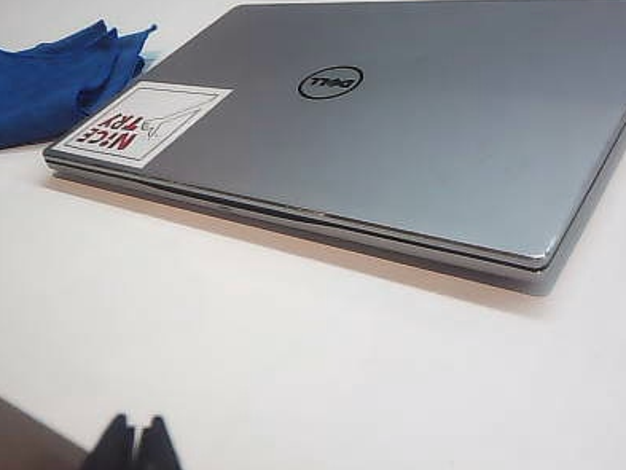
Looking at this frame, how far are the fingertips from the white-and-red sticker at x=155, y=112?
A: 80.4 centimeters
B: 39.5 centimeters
B
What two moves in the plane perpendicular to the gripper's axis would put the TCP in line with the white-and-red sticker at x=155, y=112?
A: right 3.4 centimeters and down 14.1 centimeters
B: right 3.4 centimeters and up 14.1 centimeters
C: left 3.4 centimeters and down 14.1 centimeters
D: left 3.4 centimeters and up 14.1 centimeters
C
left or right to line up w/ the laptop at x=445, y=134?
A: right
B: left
A
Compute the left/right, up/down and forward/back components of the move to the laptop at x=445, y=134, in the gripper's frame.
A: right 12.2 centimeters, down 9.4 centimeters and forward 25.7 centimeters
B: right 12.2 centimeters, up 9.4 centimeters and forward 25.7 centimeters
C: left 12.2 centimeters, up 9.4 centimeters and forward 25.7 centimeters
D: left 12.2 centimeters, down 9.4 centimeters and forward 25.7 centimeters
A
